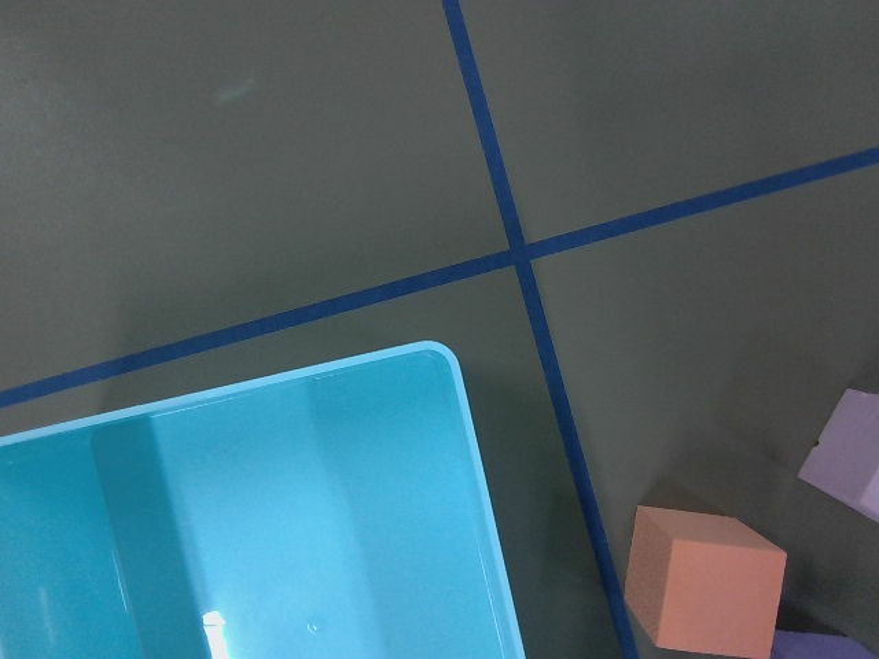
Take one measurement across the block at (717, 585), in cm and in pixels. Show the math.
Real span ≈ 7.9 cm
Edges: (628, 572), (779, 595)
Apparent span = √((779 − 628)² + (595 − 572)²) = 153 px
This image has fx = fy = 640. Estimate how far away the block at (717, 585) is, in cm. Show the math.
Depth = focal length × real span / apparent span = 640 × 7.9 / 153 = 33.0 cm
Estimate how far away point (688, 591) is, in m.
0.32
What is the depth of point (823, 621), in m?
0.38
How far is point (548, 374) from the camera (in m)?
0.38
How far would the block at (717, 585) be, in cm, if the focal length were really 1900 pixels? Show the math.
Depth = focal length × real span / apparent span = 1900 × 7.9 / 153 = 98.1 cm
